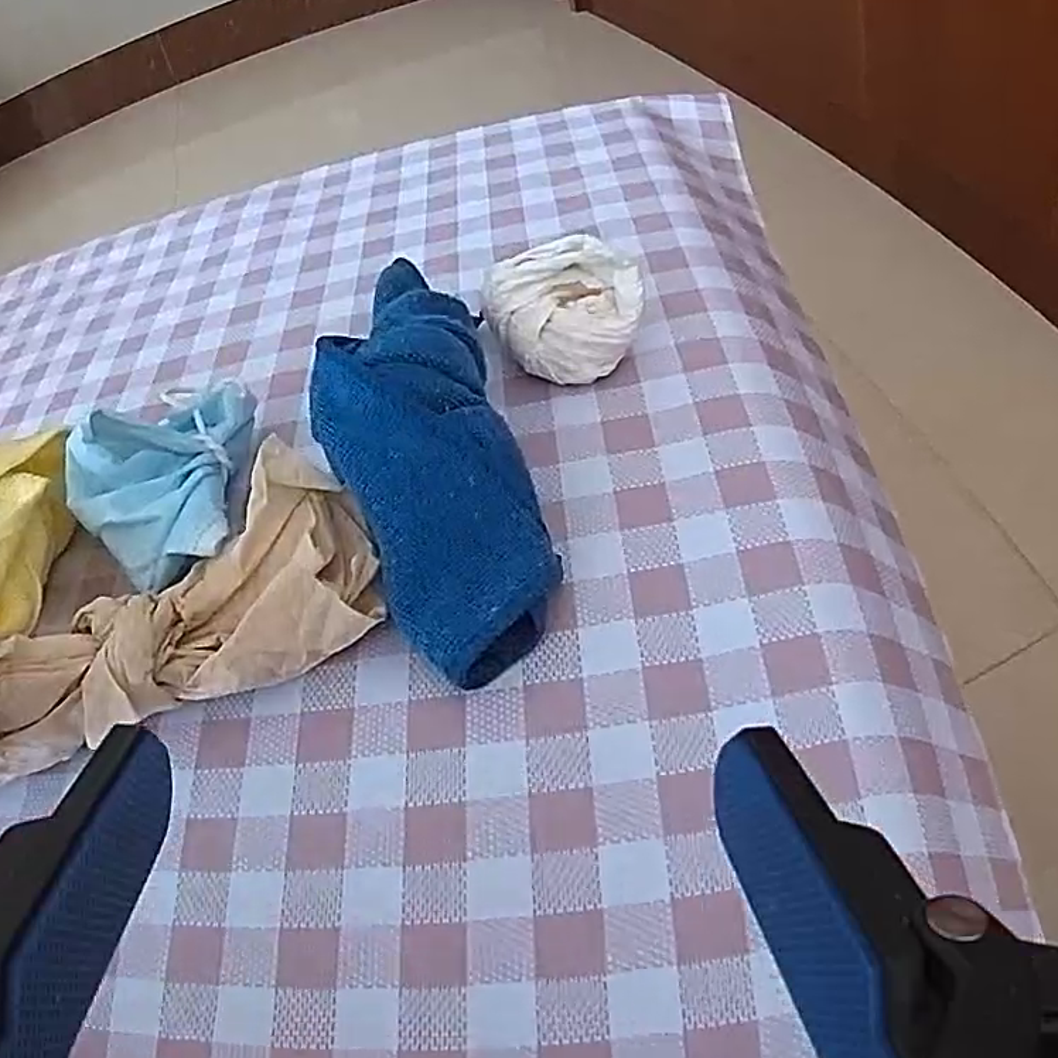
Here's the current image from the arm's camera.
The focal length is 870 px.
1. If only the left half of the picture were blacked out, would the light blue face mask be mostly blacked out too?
Yes.
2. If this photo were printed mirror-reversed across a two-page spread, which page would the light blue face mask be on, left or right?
Right.
